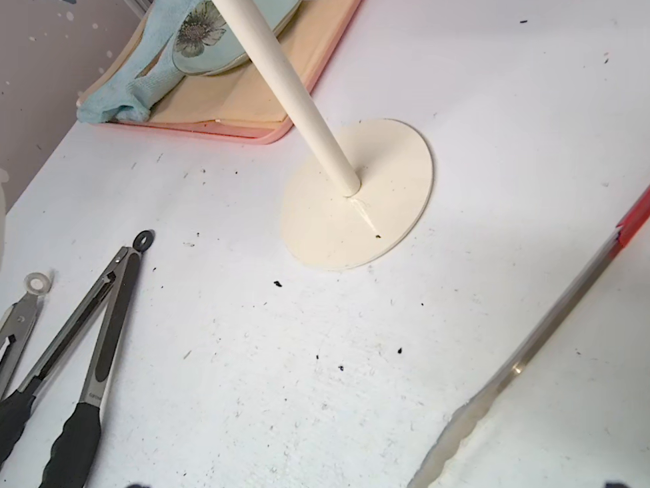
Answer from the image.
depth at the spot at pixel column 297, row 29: 20 inches.
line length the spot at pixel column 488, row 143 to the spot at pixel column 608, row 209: 4 inches.
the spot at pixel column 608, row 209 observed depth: 11 inches.
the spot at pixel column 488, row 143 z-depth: 13 inches.
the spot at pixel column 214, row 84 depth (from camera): 22 inches.
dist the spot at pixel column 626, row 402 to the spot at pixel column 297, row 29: 18 inches.
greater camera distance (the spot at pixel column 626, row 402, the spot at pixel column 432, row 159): The spot at pixel column 432, row 159.
